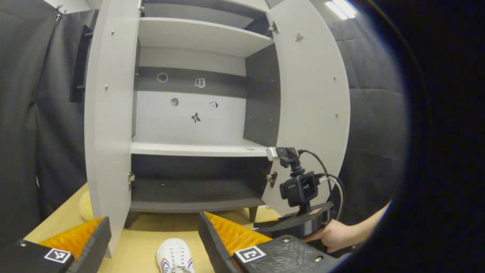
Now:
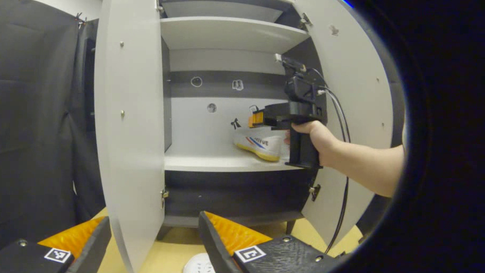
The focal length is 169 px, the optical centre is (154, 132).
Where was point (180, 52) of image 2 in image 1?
[150, 50]
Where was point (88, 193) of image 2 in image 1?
[50, 182]
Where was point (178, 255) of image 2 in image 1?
[148, 240]
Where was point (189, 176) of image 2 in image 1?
[151, 164]
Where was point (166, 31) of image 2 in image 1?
[142, 28]
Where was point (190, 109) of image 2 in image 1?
[155, 102]
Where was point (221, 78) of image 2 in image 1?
[185, 76]
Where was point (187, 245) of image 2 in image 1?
[156, 231]
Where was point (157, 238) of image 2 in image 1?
[126, 224]
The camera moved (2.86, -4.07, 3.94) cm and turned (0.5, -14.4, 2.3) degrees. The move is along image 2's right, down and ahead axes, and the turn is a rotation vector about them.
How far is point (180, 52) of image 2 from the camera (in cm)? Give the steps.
Same point in image 1: (150, 50)
Lens distortion: too large to triangulate
Depth by eye ≈ 57.3 cm
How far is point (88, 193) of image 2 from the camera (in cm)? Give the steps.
Same point in image 1: (50, 182)
Lens distortion: too large to triangulate
Depth by eye ≈ 106.2 cm
